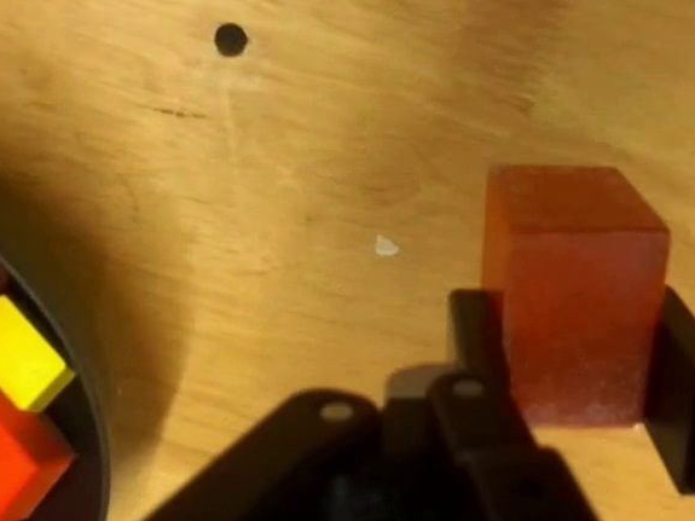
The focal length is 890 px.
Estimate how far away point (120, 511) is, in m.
0.30
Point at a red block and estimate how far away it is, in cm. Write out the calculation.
Pixel: (583, 326)
Opposite edges: (499, 294), (664, 300)
Apparent size = sqrt((664 - 499)**2 + (300 - 294)**2) = 165 px
Actual size ~ 2.8 cm
Depth = focal length * actual size / apparent size = 890 * 2.8 / 165 = 15.1 cm
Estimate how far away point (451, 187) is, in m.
0.27
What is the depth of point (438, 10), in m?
0.25
